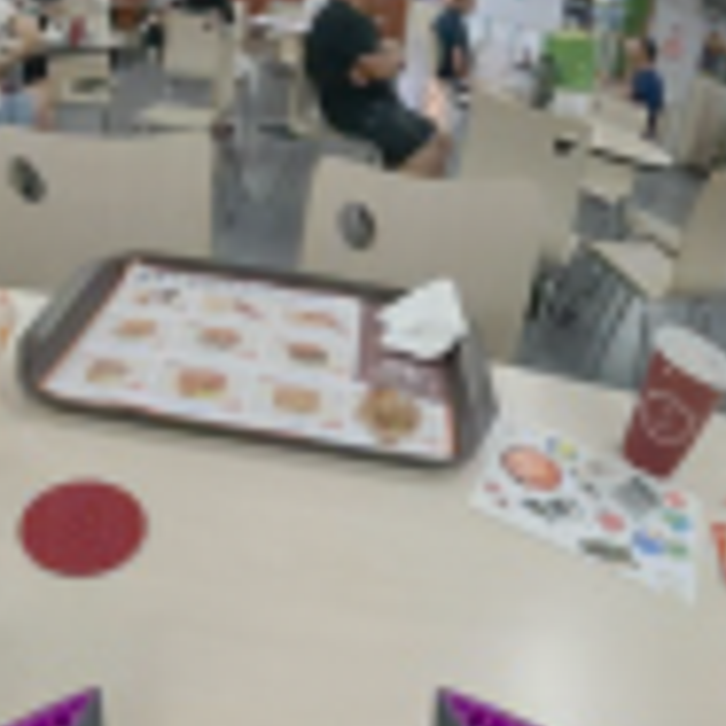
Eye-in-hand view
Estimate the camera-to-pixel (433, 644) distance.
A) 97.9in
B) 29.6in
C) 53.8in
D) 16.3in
D) 16.3in

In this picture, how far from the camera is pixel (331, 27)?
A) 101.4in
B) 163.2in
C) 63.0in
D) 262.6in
A) 101.4in

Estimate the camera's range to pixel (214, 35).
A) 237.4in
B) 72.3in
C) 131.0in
C) 131.0in

